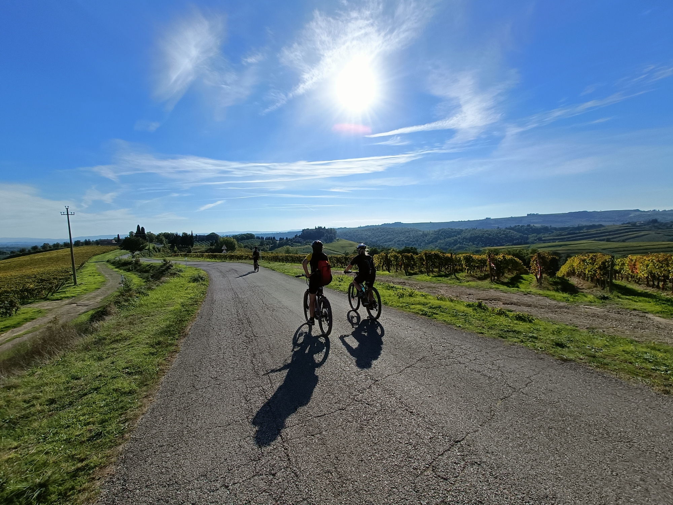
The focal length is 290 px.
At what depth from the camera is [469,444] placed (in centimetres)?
306

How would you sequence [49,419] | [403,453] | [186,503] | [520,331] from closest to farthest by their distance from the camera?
[186,503], [403,453], [49,419], [520,331]

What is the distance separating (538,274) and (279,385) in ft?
53.2

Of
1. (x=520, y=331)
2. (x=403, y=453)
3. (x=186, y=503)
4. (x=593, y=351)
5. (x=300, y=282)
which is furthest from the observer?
(x=300, y=282)

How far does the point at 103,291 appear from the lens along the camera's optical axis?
28.7 metres

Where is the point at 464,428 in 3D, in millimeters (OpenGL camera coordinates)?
(1474, -2027, -3318)

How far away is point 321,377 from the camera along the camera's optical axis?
481cm

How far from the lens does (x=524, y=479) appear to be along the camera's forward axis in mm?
2578

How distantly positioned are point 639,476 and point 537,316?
7.22 meters

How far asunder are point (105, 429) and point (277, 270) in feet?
76.6

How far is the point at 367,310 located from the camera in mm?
8367

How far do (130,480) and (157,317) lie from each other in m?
8.25

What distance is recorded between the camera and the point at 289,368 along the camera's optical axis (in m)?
5.26

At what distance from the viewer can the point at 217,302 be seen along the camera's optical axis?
12141 mm

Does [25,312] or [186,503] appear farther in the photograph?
[25,312]

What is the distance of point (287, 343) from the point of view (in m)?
6.62

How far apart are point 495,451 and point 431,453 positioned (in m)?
0.65

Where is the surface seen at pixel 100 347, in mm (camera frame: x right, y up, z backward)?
(-5947, -2407, -7273)

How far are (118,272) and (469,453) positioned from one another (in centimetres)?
5198

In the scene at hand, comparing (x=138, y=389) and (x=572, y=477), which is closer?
(x=572, y=477)

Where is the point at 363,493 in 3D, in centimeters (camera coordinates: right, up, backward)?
(23, -211, -252)

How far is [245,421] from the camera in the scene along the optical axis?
12.1 ft
